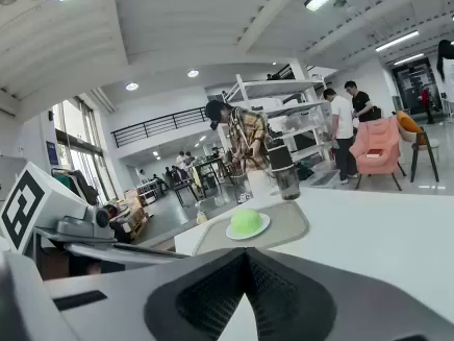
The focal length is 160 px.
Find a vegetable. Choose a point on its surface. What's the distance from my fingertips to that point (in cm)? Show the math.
Where the fingertips would meet: pixel (237, 244), depth ~ 10.7 cm
Vegetable: pixel (247, 220), depth ~ 47.2 cm
Ahead = object depth - fingertip depth = 47.2 - 10.7 = 36.5 cm
Right of the fingertips ~ 0.6 cm
Down from the fingertips ~ 10.1 cm
Total distance = sqrt(ahead**2 + right**2 + down**2) = sqrt(36.5**2 + 0.6**2 + 10.1**2) = 37.9 cm
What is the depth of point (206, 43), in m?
2.173
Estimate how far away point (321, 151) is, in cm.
347.2
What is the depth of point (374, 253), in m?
0.237
